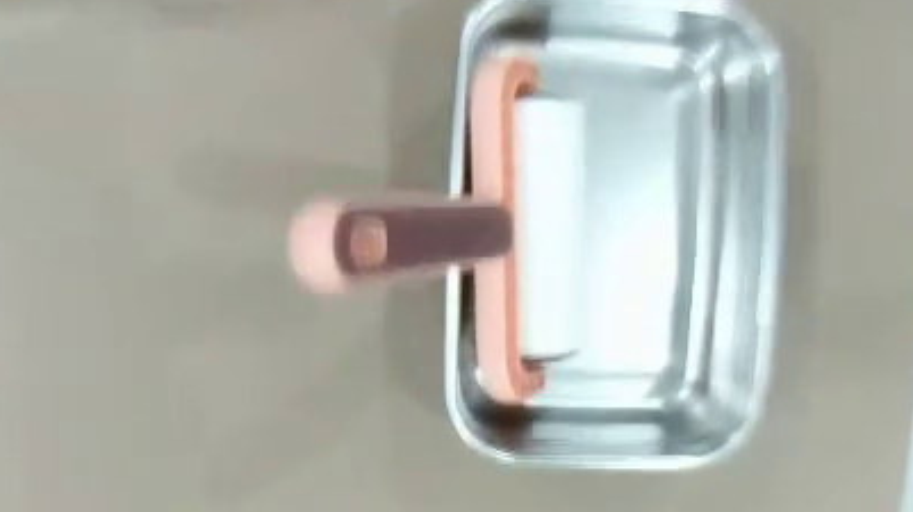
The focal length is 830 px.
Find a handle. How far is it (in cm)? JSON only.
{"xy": [347, 244], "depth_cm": 21.3}
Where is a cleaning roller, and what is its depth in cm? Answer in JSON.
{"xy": [513, 233], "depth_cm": 30.6}
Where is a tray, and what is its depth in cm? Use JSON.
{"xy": [675, 73], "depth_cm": 34.9}
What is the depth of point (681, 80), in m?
0.350
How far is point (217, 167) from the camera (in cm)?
35.5
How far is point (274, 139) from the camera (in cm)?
35.4
